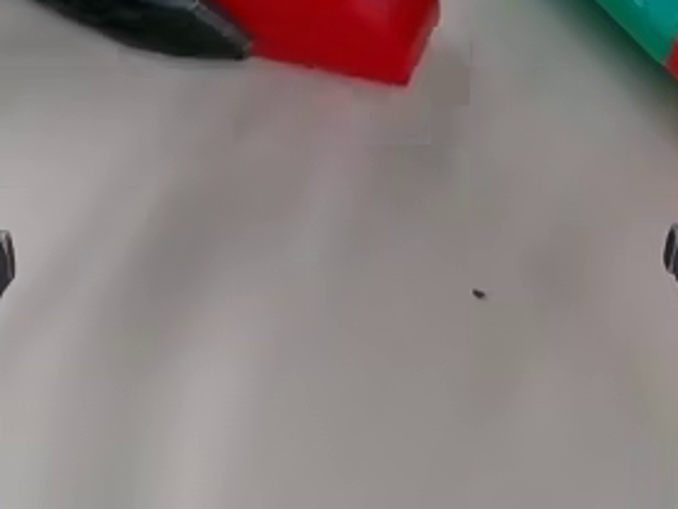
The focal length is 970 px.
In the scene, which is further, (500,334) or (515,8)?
(515,8)

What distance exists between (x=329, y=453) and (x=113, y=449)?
0.036 meters

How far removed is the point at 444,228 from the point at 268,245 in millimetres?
37

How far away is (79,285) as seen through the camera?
0.189 m

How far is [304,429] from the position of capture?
170 millimetres

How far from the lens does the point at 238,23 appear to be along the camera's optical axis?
22.6 centimetres

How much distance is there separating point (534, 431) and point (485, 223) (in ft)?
0.164

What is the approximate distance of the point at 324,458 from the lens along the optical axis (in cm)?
16.7

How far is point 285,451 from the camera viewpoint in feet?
0.549

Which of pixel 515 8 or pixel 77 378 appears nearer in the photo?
pixel 77 378

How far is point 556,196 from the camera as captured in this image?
210mm

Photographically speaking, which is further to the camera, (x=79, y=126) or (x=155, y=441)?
(x=79, y=126)

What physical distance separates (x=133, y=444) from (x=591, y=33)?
158 mm

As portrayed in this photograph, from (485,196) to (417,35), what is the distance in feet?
0.148

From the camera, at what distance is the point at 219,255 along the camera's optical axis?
0.642 ft

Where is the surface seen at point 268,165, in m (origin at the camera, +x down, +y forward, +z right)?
(-0.020, 0.213, -0.016)

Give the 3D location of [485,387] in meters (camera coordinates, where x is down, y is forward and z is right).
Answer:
(0.024, 0.177, 0.026)

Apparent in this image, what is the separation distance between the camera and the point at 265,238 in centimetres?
19.9

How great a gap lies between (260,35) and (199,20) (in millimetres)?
16

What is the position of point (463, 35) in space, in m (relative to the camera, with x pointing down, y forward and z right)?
(-0.056, 0.248, 0.032)

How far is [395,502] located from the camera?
6.37 inches
